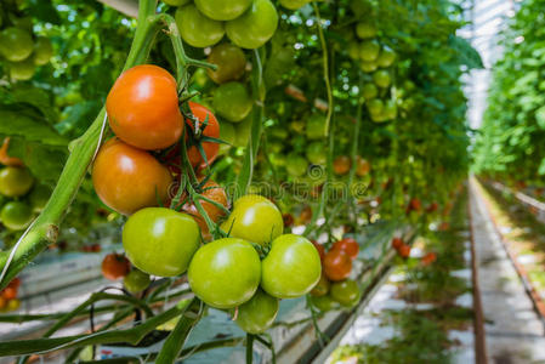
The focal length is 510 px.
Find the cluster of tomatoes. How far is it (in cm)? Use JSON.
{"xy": [374, 70], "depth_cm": 145.2}
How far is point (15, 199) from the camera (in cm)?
104.5
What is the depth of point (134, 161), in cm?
43.0
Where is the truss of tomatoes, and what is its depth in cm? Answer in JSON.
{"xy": [182, 227], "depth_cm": 42.4}
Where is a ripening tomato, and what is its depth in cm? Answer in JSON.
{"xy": [146, 108], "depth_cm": 40.5}
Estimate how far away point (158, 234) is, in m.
0.414
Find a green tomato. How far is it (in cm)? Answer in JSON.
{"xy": [160, 240], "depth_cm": 41.3}
